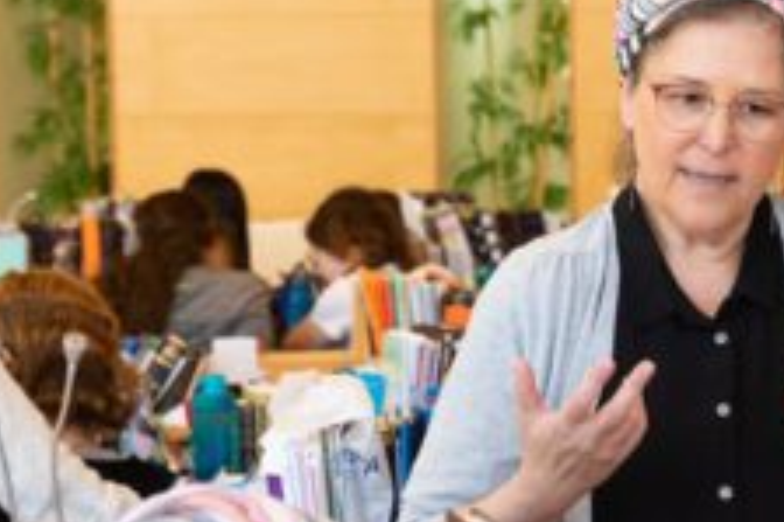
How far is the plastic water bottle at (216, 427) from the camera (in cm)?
530.9
